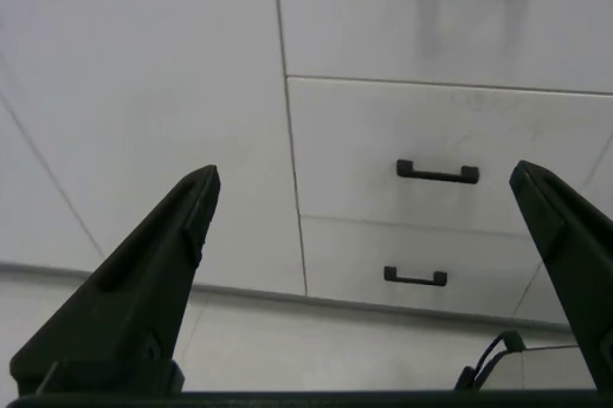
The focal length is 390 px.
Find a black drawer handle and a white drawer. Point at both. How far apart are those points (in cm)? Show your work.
Black drawer handle: pixel (391, 271), depth ≈ 61.4 cm
White drawer: pixel (488, 264), depth ≈ 59.2 cm
Offset across the image ≈ 14.7 cm
Depth offset = 61.4 - 59.2 = 2.2 cm
Straight-line distance = √(offset across the image² + depth offset²) = √(14.7² + 2.2²) = 14.9 cm
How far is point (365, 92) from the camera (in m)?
0.433
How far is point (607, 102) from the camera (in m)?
0.410
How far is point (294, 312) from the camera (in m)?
0.779
